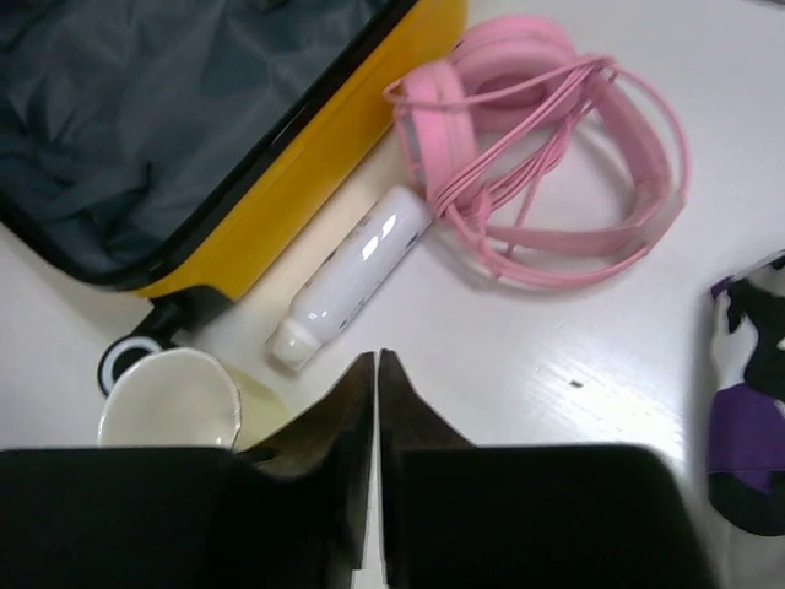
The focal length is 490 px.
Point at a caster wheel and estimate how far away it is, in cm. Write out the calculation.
Location: (129, 349)
Opposite edges: (98, 379), (151, 338)
Size in the image = √((151 − 98)² + (379 − 338)²) = 67 px
True size ≈ 4.6 cm
Distance from the camera = focal length × true size ÷ size in the image = 490 × 4.6 ÷ 67 = 33.6 cm
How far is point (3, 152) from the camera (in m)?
0.401
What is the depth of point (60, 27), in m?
0.505
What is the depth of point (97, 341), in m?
0.413
